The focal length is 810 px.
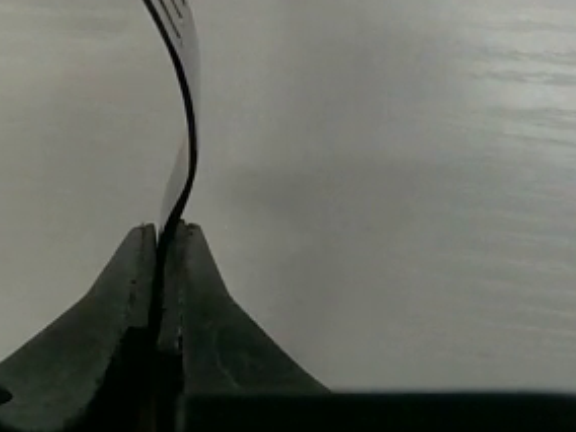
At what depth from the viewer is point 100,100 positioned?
0.173 metres

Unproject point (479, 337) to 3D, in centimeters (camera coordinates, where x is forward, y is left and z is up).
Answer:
(19.4, -4.3, -2.8)

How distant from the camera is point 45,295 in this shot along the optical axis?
0.652 feet

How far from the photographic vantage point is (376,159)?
0.574 ft

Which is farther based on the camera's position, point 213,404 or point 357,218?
point 357,218

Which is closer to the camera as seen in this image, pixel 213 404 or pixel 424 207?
pixel 213 404

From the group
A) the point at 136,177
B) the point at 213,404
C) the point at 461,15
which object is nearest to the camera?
the point at 213,404

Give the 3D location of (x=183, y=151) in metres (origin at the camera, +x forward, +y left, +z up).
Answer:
(0.177, 0.023, 0.014)

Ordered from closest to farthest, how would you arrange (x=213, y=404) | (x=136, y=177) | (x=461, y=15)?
1. (x=213, y=404)
2. (x=461, y=15)
3. (x=136, y=177)

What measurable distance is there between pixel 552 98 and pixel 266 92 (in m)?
0.058

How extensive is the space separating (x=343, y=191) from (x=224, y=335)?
0.089 metres

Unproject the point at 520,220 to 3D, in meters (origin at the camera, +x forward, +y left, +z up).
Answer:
(0.179, -0.049, 0.000)

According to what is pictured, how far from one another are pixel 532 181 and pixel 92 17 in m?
0.099

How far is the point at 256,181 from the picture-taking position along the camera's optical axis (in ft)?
0.589

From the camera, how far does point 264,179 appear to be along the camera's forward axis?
7.05 inches

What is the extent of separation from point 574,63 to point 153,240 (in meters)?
0.090

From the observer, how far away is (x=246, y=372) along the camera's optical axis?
0.084 m

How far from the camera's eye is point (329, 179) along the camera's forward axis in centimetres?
17.8

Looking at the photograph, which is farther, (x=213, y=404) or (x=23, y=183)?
(x=23, y=183)

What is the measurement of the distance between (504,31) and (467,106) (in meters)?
0.017

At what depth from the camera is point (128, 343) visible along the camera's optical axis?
0.092 meters

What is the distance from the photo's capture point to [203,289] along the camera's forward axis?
0.111m
